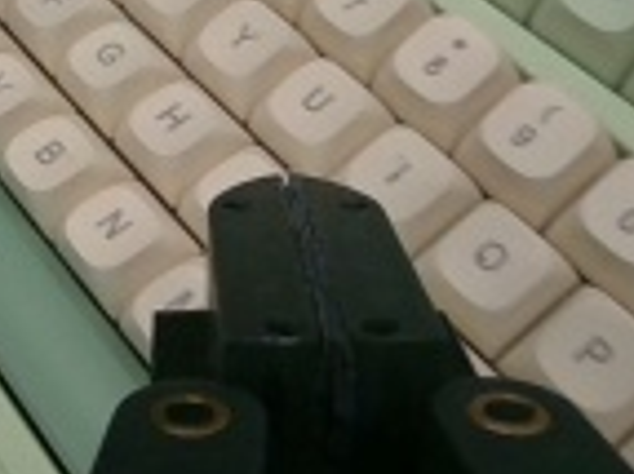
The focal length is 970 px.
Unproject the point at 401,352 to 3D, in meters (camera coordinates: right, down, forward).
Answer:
(0.006, 0.008, 0.072)

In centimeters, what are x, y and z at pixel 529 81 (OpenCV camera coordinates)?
(3.3, -2.5, 15.7)

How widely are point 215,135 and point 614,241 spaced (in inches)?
2.45

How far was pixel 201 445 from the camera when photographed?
65 mm

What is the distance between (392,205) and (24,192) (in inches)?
2.35

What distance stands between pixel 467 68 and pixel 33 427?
8.6 centimetres

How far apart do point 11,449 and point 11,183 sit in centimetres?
4.5

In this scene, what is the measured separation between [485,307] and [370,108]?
1.47 inches

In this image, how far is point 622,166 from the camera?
14.2 centimetres

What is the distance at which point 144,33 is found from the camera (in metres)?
0.172

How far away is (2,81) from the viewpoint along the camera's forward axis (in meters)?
0.165

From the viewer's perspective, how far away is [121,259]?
0.479ft

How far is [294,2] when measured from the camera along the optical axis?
168 millimetres

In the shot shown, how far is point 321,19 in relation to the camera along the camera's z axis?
0.535 ft

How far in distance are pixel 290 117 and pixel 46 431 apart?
6.2cm

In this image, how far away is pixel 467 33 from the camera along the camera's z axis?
0.156m

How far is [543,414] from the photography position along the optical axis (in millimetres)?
68

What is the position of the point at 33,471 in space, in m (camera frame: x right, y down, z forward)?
(-0.041, 0.034, 0.137)
